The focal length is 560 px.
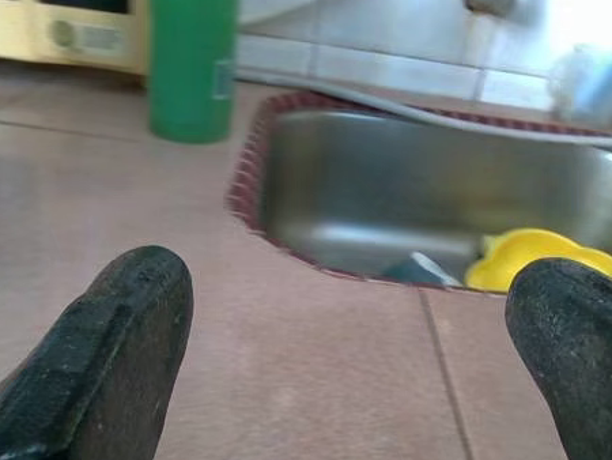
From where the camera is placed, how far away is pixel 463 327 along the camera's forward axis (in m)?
0.23

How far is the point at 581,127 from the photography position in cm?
58.7

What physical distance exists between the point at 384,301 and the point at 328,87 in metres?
0.35

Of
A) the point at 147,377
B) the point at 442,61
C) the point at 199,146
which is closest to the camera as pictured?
the point at 147,377

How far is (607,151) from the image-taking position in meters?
0.56

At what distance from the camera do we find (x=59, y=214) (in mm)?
276

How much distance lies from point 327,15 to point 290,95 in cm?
11.7

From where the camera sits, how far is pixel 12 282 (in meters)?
0.22

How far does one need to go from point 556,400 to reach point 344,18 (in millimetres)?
569

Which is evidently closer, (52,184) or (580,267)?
(580,267)

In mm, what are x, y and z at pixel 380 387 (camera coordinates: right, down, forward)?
(27, 57, 196)

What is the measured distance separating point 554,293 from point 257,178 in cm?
29.9

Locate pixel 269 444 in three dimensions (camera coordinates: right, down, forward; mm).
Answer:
(-11, 66, 168)

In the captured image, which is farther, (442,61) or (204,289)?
(442,61)

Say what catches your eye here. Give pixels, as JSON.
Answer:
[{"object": "sink", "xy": [419, 191]}]

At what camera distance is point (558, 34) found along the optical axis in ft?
1.97

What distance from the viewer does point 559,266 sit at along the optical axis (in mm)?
95

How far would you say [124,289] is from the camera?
0.08 m
